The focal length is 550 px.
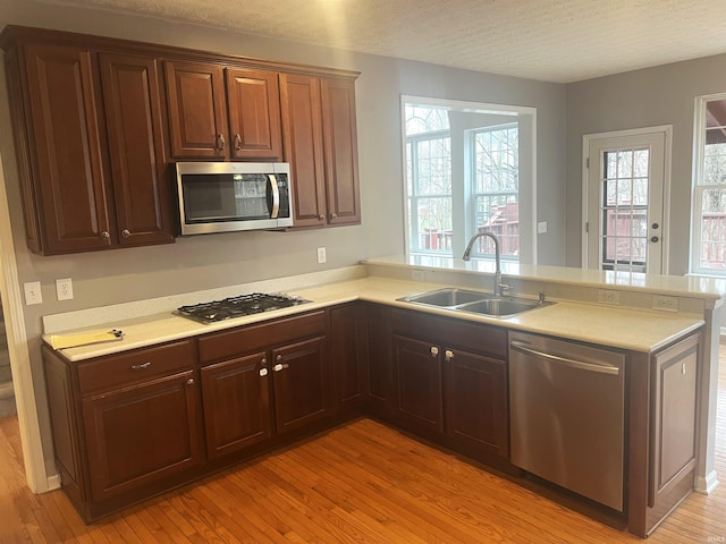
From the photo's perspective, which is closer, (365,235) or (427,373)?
(427,373)

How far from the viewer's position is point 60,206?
106 inches

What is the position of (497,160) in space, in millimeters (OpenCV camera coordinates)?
(1617, -1344, 6609)

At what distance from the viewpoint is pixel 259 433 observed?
10.6ft

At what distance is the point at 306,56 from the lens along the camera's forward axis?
3953mm

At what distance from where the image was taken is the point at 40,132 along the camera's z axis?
2.62m

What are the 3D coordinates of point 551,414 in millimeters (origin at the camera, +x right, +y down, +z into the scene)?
(903, 681, 2627)

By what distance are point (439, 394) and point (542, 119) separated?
387 centimetres

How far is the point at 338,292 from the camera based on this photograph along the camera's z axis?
3801 millimetres

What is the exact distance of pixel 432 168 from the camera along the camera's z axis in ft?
24.4

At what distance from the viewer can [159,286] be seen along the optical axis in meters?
3.34

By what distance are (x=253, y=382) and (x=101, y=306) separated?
965mm

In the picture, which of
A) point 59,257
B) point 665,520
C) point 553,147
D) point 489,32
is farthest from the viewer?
point 553,147

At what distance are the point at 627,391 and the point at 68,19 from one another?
3331 mm

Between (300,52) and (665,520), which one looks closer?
(665,520)

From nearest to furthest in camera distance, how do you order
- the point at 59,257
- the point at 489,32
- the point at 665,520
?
the point at 665,520 < the point at 59,257 < the point at 489,32

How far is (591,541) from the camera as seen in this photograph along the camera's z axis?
2402mm

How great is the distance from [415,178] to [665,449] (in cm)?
564

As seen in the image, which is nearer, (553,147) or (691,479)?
(691,479)

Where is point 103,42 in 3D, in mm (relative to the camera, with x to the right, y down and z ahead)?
(-1297, -1149, 2750)

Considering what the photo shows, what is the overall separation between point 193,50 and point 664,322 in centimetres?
283

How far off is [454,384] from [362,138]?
215 cm

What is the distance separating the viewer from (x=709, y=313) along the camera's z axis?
2602mm
